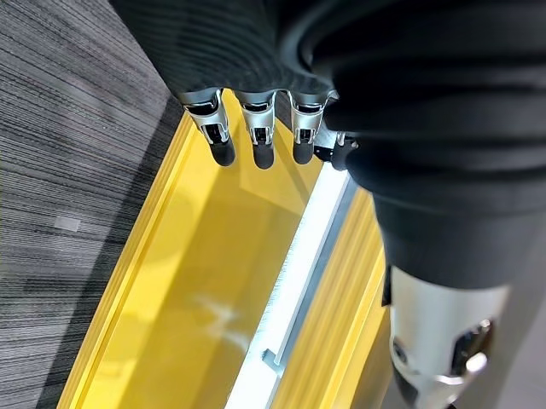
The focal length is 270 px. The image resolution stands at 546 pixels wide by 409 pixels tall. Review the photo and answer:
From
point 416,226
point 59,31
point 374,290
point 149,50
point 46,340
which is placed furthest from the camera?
point 46,340

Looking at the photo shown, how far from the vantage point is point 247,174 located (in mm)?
616

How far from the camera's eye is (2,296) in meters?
0.504

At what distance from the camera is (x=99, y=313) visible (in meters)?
0.451

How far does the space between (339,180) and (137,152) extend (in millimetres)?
710

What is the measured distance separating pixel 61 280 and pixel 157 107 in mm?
445

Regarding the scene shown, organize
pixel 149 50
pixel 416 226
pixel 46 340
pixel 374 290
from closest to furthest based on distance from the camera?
pixel 416 226, pixel 149 50, pixel 374 290, pixel 46 340

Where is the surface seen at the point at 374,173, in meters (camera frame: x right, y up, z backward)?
(0.022, 0.011, -0.061)

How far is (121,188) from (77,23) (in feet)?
1.077

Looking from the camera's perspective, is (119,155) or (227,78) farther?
(119,155)

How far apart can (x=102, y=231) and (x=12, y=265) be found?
0.532 feet

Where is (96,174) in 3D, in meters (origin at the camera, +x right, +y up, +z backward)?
(-0.398, 0.100, -0.586)

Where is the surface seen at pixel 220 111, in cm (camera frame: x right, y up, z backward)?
(-3.1, 5.7, -14.0)

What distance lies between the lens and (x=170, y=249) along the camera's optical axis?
499 mm

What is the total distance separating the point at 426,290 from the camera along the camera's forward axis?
63mm

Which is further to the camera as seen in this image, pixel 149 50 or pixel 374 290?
pixel 374 290

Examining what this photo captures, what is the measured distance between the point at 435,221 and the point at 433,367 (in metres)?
0.045

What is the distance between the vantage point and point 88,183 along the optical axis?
1.893ft

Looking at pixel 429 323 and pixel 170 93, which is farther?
pixel 170 93

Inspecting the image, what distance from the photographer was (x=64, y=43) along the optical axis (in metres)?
0.503

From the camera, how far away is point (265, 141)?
18.1 centimetres

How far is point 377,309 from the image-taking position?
284mm

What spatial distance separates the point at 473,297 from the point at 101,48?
0.735 metres
